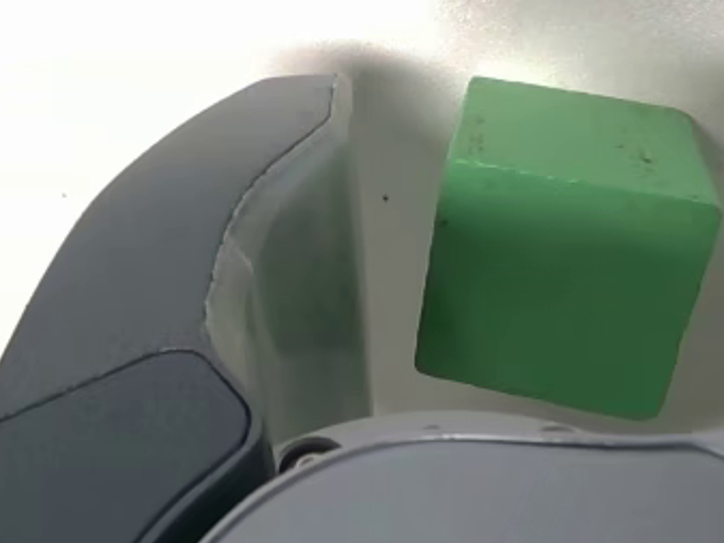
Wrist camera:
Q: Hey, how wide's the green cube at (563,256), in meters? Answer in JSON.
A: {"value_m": 0.039}
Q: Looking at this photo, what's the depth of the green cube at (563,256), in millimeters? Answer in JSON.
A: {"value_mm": 124}
